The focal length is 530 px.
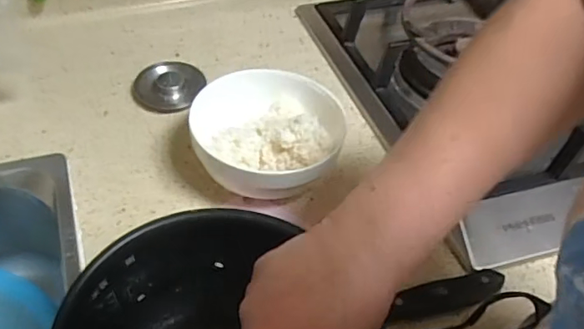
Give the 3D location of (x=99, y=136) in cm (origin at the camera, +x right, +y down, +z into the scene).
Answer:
(-21.3, -3.2, 56.4)

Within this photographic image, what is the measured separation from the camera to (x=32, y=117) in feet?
1.86

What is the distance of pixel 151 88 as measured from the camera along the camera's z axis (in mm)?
612

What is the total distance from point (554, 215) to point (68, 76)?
0.55 meters

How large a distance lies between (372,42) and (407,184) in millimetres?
493

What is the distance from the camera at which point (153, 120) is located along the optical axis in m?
0.59

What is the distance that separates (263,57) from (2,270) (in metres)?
0.41

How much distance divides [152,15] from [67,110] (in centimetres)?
20.5

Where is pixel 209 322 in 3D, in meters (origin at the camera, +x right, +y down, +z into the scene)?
(-0.068, 0.131, 0.426)

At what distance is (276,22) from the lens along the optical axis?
0.74 m

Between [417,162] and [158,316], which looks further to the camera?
[158,316]

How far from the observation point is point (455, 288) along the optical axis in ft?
1.55

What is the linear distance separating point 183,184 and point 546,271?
1.151 ft

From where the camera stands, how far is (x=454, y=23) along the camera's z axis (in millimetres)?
690

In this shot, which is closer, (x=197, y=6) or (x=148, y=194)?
(x=148, y=194)

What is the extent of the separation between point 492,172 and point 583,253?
0.239 ft

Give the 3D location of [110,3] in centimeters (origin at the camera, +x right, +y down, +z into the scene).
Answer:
(-24.4, -21.6, 69.6)

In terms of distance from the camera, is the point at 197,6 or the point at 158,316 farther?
the point at 197,6

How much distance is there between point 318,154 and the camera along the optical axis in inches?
20.23

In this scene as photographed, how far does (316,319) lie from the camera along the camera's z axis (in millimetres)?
282

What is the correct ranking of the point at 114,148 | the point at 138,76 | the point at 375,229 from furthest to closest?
1. the point at 138,76
2. the point at 114,148
3. the point at 375,229

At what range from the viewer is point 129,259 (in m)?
0.36

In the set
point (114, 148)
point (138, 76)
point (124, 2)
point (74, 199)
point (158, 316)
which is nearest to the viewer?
point (158, 316)
